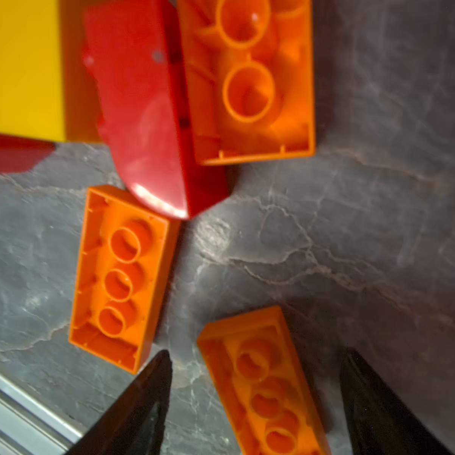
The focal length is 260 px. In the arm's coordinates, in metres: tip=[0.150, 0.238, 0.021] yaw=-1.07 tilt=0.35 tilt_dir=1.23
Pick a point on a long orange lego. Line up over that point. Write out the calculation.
Long orange lego: at (246, 345)
Spot straight below the gripper: (250, 367)
Gap right in the image ≈ -0.001 m
Gap up in the image ≈ 0.009 m
Image right, in the arm's axes = (cos(yaw), sin(yaw)) = (cos(-1.07), sin(-1.07)) = (0.480, -0.877)
Image up, in the arm's axes = (-sin(yaw), cos(yaw)) = (0.877, 0.480)
Move = gap right * image right + gap up * image up = -0.001 * (0.480, -0.877) + 0.009 * (0.877, 0.480) = (0.007, 0.005) m
Target = tip + move = (0.150, 0.238) + (0.007, 0.005) = (0.157, 0.243) m
Length of the move = sqrt(0.007^2 + 0.005^2) = 0.009 m
Lined up already (within 0.02 m)? 0.009 < 0.02, so yes
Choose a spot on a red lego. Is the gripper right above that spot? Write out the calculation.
Red lego: at (132, 57)
Spot straight below the gripper: (250, 367)
Gap right in the image ≈ -0.021 m
Gap up in the image ≈ 0.090 m
Image right, in the arm's axes = (cos(yaw), sin(yaw)) = (cos(-1.07), sin(-1.07)) = (0.480, -0.877)
Image up, in the arm's axes = (-sin(yaw), cos(yaw)) = (0.877, 0.480)
Move = gap right * image right + gap up * image up = -0.021 * (0.480, -0.877) + 0.090 * (0.877, 0.480) = (0.069, 0.062) m
Target = tip + move = (0.150, 0.238) + (0.069, 0.062) = (0.219, 0.300) m
Length of the move = sqrt(0.069^2 + 0.062^2) = 0.093 m
Lined up (within 0.02 m)? 0.093 >= 0.02, so no
